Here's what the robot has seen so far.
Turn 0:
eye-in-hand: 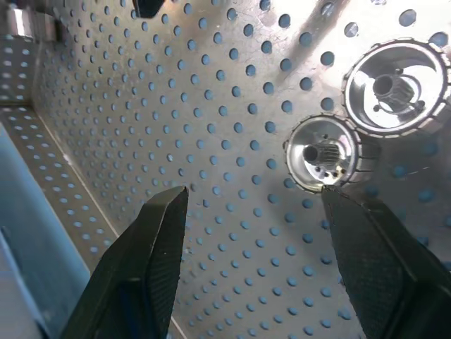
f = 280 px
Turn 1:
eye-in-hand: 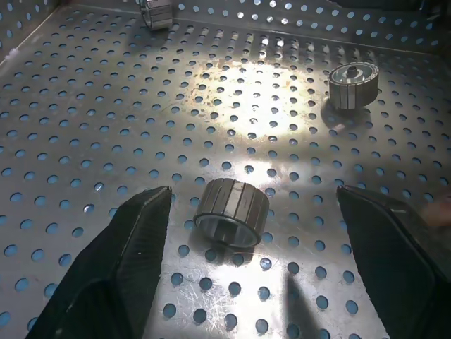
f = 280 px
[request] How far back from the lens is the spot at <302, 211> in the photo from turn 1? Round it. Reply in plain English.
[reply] The camera is 6 inches from the spot at <302, 211> in the photo from turn 1.
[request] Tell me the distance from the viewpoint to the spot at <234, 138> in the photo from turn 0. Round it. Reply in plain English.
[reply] Somewhere near 7 inches.
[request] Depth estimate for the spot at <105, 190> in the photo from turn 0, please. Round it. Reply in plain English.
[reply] That's 11 inches.
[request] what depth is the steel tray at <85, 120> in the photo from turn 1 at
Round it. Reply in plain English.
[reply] About 8 inches from the camera.
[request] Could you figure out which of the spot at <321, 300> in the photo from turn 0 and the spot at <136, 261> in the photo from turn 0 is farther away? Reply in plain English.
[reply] The spot at <321, 300> in the photo from turn 0 is the more distant one.
